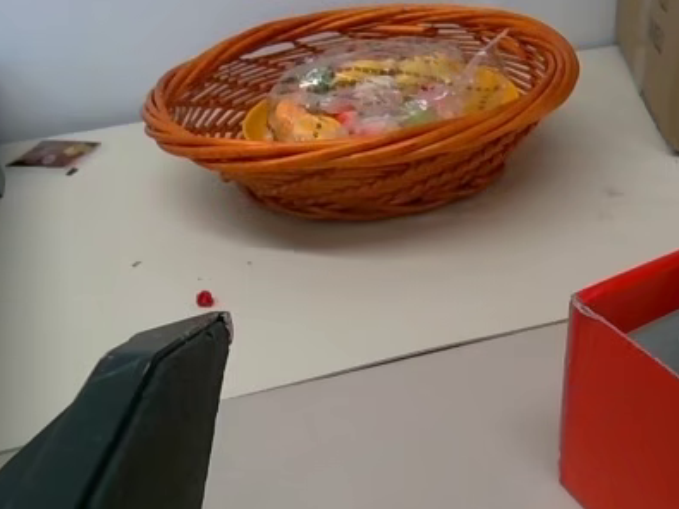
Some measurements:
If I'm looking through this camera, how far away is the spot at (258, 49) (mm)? 555
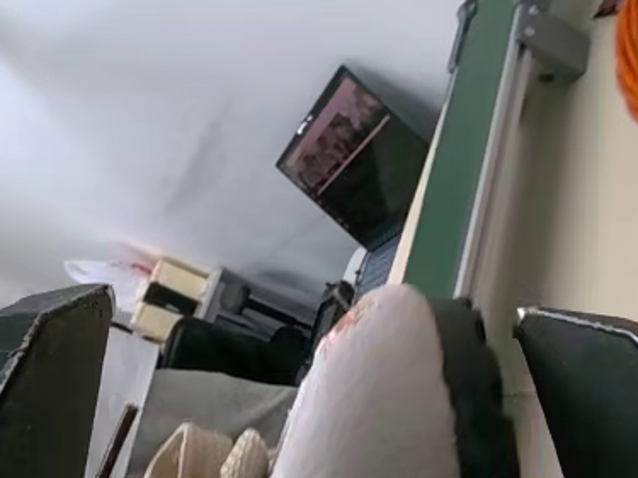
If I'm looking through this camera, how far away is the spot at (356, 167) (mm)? 1030
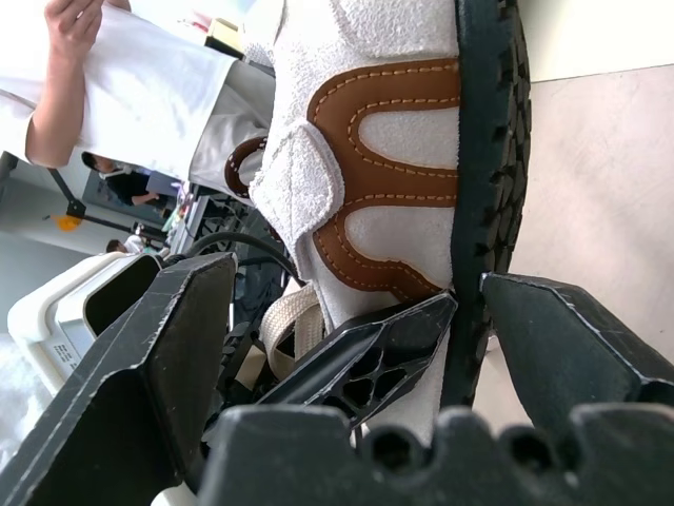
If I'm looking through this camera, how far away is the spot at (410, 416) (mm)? 126
